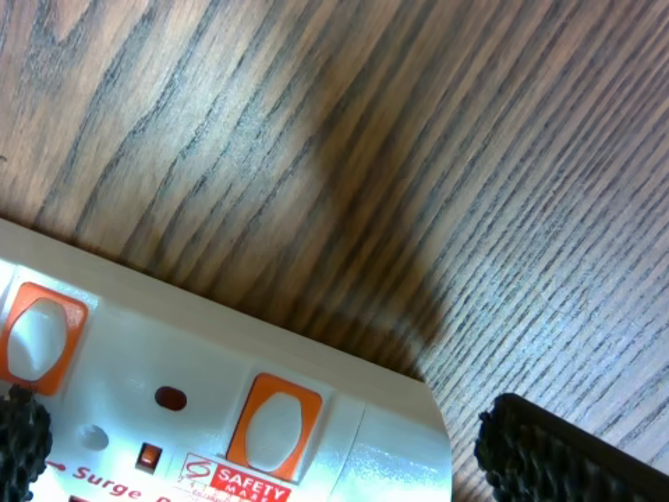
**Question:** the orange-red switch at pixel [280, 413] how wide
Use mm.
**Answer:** about 16 mm

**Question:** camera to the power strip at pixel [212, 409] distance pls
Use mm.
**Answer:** about 97 mm

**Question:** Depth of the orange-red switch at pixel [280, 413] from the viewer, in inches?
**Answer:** about 3.8 in

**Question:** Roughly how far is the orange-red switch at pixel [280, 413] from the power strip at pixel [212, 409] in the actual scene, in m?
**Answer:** about 0.015 m

